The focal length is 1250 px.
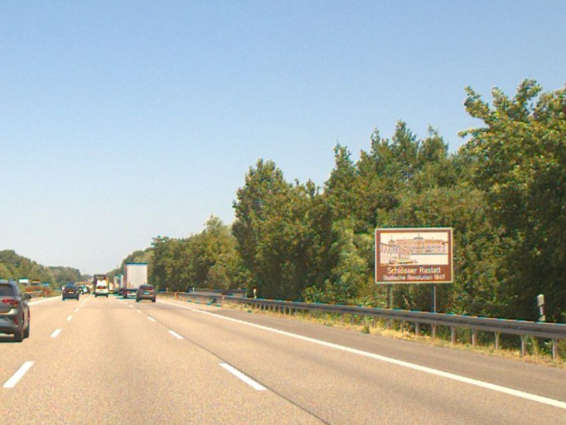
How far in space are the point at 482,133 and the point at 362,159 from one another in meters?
36.8

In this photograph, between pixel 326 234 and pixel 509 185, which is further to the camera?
pixel 326 234

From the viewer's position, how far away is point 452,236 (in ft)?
174

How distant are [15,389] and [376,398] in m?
5.11

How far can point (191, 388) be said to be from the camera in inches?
715

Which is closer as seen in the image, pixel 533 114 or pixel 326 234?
pixel 533 114

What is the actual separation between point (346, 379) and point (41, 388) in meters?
5.35

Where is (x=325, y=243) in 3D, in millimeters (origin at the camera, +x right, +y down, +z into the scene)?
(2531, 1762, 75750)

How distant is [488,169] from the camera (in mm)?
43605

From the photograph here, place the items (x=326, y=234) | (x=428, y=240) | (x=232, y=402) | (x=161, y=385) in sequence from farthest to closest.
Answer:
(x=326, y=234) → (x=428, y=240) → (x=161, y=385) → (x=232, y=402)

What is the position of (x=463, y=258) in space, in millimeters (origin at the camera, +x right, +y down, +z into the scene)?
(7390, 1815, 52853)

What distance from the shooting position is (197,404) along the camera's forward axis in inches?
621

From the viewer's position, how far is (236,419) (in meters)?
14.1

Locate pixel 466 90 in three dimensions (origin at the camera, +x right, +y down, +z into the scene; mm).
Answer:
(6045, -3834, 42879)

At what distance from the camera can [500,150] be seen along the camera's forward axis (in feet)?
136

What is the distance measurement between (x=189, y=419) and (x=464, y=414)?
3425 mm

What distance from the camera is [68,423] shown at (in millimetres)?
13294

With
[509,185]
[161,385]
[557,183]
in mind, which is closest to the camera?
[161,385]

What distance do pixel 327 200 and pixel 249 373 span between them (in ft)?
169

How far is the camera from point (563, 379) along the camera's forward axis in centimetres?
2156

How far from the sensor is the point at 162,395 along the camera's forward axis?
55.8ft

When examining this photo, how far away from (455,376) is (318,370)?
7.95 ft

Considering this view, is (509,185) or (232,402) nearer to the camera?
(232,402)
